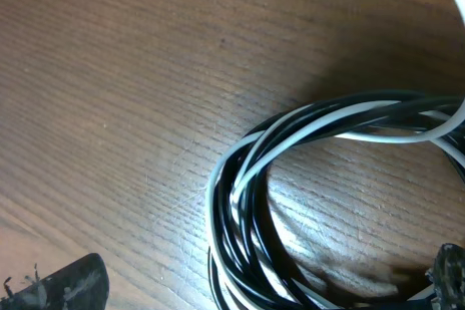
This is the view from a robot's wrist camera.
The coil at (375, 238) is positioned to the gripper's right.
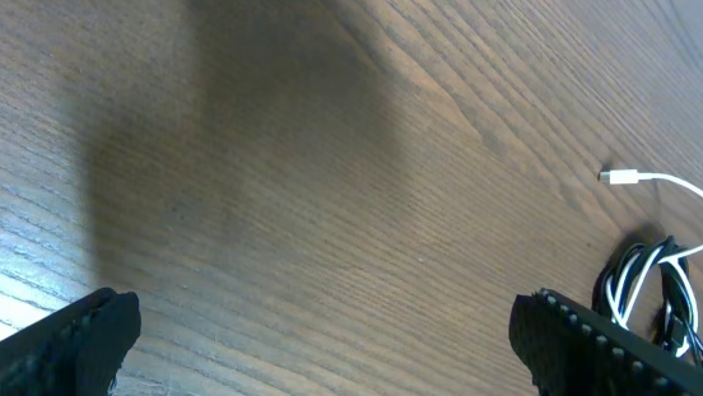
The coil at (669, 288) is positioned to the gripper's right.
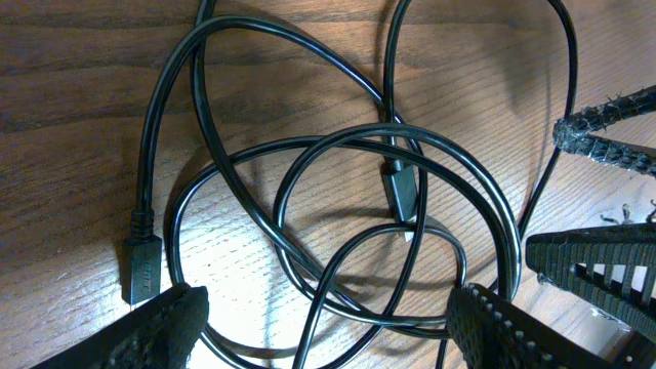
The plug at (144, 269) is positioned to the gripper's left.
